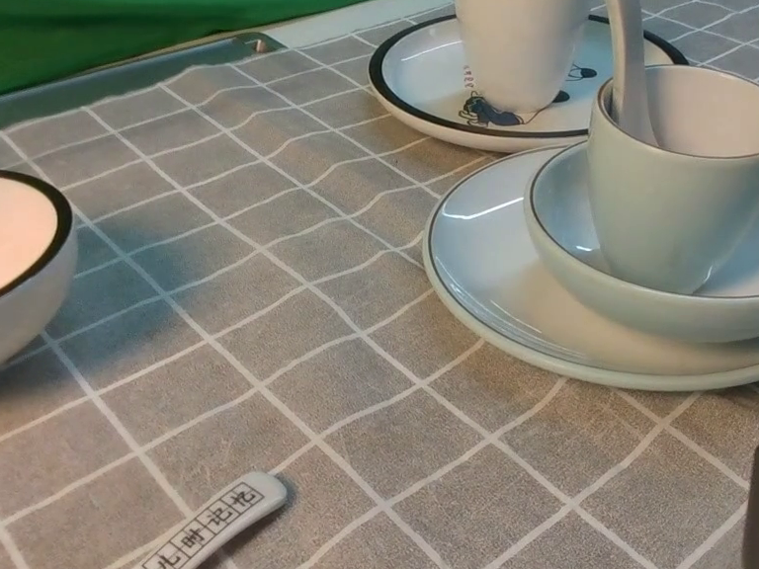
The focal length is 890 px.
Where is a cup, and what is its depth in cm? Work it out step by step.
Location: (517, 37)
Opposite edges: (460, 31), (583, 31)
Apparent size = 583 - 460 = 123 px
Physical size ≈ 6.8 cm
Distance = focal length * physical size / apparent size = 890 * 6.8 / 123 = 49.2 cm
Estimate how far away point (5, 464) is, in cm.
31.1
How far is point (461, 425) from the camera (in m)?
0.327
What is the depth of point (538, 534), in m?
0.287
